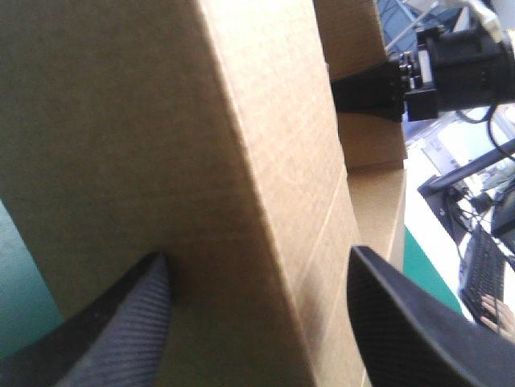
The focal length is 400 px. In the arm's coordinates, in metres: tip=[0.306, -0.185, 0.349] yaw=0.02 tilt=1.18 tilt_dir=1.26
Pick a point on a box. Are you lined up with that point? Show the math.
Box: at (169, 125)
Going straight down, the gripper lands at: (259, 278)
Gap right in the image ≈ -0.045 m
Gap up in the image ≈ 0.021 m
Image right, in the arm's axes = (cos(yaw), sin(yaw)) = (cos(0.02), sin(0.02)) = (1.000, 0.020)
Image up, in the arm's axes = (-sin(yaw), cos(yaw)) = (-0.020, 1.000)
Move = gap right × image right + gap up × image up = -0.045 × (1.000, 0.020) + 0.021 × (-0.020, 1.000) = (-0.045, 0.020) m
New position = tip + move = (0.306, -0.185) + (-0.045, 0.020) = (0.261, -0.165) m
Length of the move = √((-0.045)² + 0.020²) = 0.049 m
Lined up (within 0.02 m)? 0.049 ≥ 0.02, so no
